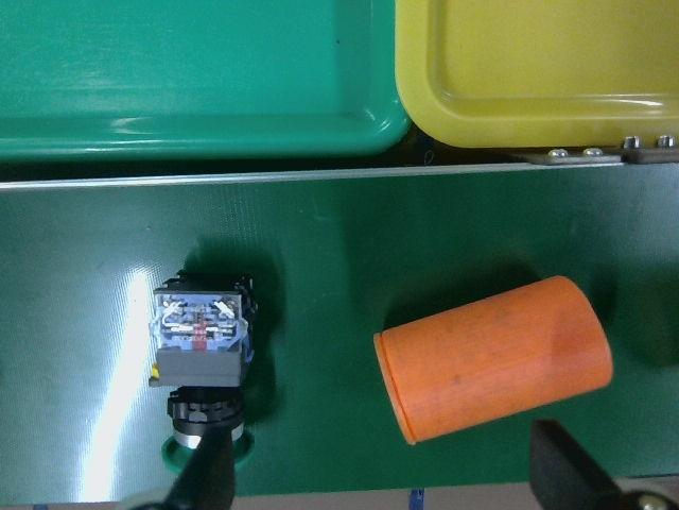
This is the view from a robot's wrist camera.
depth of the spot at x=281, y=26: 10 in
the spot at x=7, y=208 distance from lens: 8 in
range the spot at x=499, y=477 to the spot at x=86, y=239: 8 in
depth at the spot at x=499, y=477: 9 in
